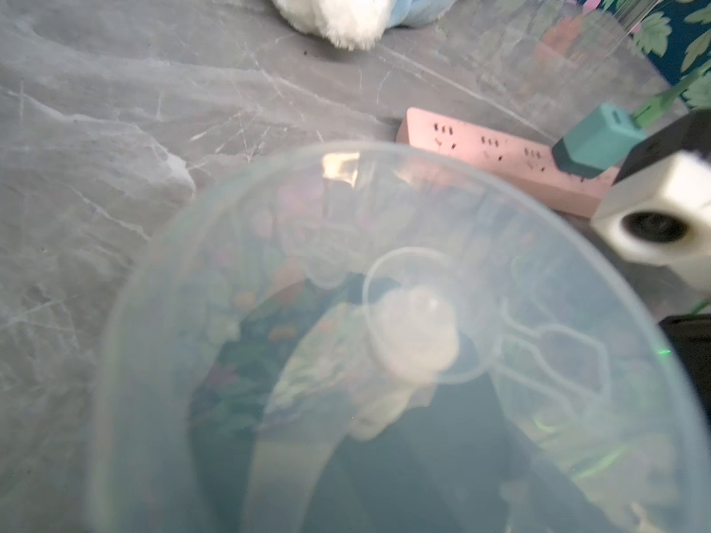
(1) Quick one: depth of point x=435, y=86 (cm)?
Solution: I'd estimate 30.2 cm.
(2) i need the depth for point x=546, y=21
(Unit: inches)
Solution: Estimated at 18.1 in.
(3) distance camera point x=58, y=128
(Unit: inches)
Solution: The camera is 7.0 in from point x=58, y=128.
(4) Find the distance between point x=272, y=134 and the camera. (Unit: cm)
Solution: Looks like 21.8 cm.
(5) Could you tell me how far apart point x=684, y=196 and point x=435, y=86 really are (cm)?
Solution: I get 25.0 cm.
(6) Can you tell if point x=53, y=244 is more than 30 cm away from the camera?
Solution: No
